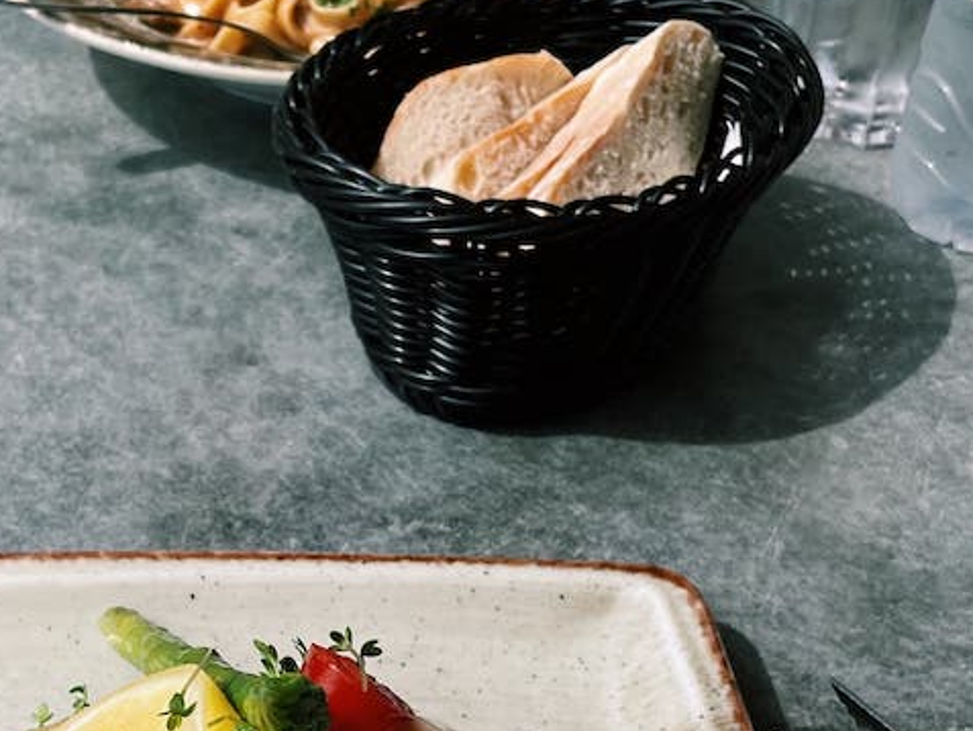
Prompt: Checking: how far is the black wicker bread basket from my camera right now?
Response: Approximately 64 centimeters.

